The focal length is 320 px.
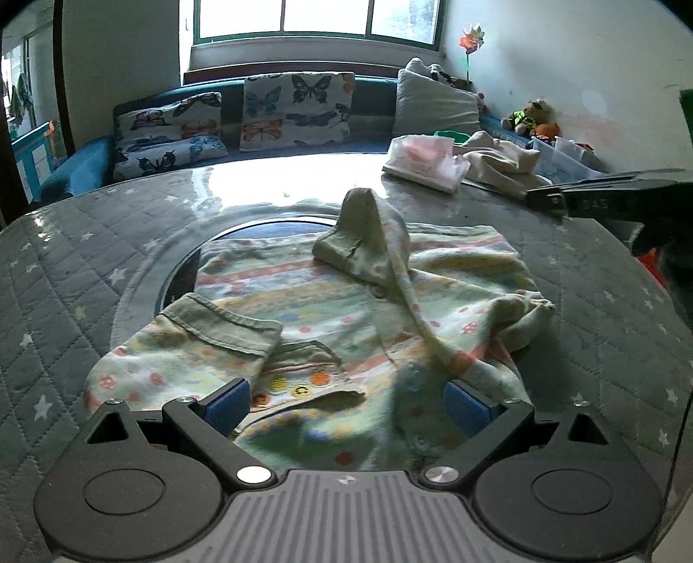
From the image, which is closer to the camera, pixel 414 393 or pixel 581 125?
pixel 414 393

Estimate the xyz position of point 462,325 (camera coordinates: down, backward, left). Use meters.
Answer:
(0.015, -0.224, -0.083)

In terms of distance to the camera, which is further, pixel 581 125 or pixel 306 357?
pixel 581 125

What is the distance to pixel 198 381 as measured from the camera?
0.626ft

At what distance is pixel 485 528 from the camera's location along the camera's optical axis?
44 mm

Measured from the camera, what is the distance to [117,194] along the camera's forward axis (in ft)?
1.352

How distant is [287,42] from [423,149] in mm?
2213

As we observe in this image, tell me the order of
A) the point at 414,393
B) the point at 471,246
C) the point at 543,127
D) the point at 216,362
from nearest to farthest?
1. the point at 414,393
2. the point at 216,362
3. the point at 471,246
4. the point at 543,127

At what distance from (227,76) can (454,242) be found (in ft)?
6.600

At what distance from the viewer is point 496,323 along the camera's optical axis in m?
0.226

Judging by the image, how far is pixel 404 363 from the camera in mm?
195

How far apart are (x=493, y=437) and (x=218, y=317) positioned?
219 mm

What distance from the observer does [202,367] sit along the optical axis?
203 millimetres

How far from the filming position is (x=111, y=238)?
1.061ft

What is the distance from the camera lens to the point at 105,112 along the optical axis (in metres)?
1.209

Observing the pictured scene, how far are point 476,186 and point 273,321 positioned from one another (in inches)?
17.06

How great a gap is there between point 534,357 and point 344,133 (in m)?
1.696

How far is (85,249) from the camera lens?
0.305m

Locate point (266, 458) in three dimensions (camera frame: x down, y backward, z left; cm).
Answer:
(8.3, -15.5, 4.4)

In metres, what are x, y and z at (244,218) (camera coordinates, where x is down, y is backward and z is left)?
(-0.103, -0.362, 0.125)

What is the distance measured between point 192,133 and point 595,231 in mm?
1731

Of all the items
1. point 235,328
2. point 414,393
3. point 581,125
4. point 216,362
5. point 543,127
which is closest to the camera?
point 414,393
